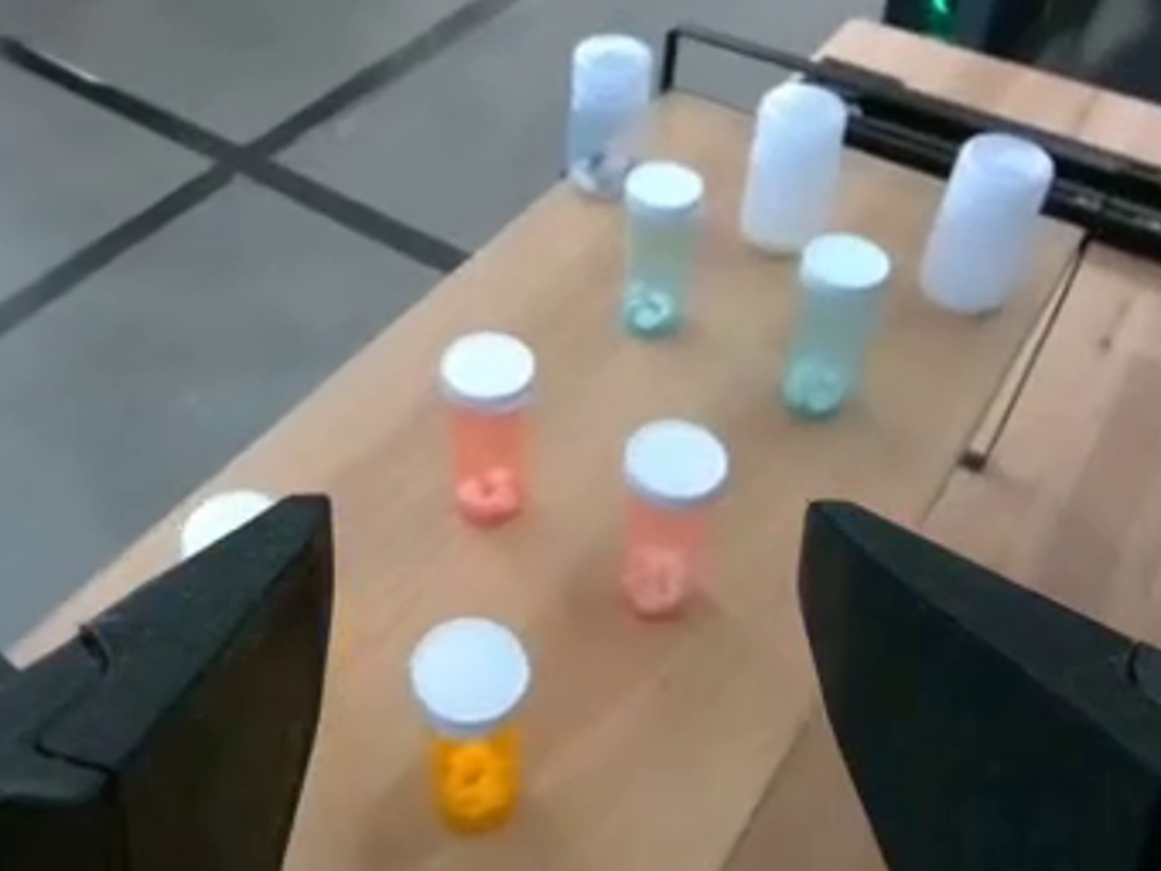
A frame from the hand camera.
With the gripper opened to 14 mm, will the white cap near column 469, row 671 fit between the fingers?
no
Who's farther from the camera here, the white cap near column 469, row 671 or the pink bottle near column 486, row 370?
the pink bottle
